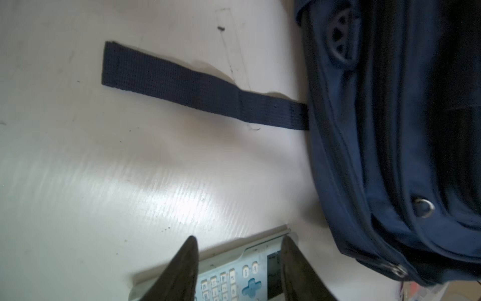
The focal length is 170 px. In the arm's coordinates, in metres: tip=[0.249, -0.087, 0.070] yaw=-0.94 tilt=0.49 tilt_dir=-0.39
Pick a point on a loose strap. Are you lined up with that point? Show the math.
Loose strap: at (182, 83)
Going straight down, the gripper lands at: (212, 195)
Gap right in the picture ≈ -0.019 m
Gap up in the picture ≈ 0.088 m
Picture right, in the arm's axes = (cos(yaw), sin(yaw)) = (cos(-0.94), sin(-0.94)) = (0.590, -0.808)
Picture up, in the arm's axes = (-sin(yaw), cos(yaw)) = (0.808, 0.590)
Move = gap right * picture right + gap up * picture up = -0.019 * (0.590, -0.808) + 0.088 * (0.808, 0.590) = (0.060, 0.067) m
Target = tip + move = (0.249, -0.087) + (0.060, 0.067) = (0.309, -0.020) m
Length of the move = sqrt(0.060^2 + 0.067^2) = 0.090 m
Lined up (within 0.02 m)? 0.090 >= 0.02, so no
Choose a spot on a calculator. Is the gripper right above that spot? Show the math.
Calculator: at (234, 276)
Going straight down, the gripper lands at: (212, 195)
Gap right in the picture ≈ 0.018 m
Gap up in the picture ≈ -0.087 m
Picture right, in the arm's axes = (cos(yaw), sin(yaw)) = (cos(-0.94), sin(-0.94)) = (0.590, -0.808)
Picture up, in the arm's axes = (-sin(yaw), cos(yaw)) = (0.808, 0.590)
Move = gap right * picture right + gap up * picture up = 0.018 * (0.590, -0.808) + (-0.087) * (0.808, 0.590) = (-0.060, -0.066) m
Target = tip + move = (0.249, -0.087) + (-0.060, -0.066) = (0.189, -0.153) m
Length of the move = sqrt((-0.060)^2 + (-0.066)^2) = 0.089 m
Lined up (within 0.02 m)? 0.089 >= 0.02, so no
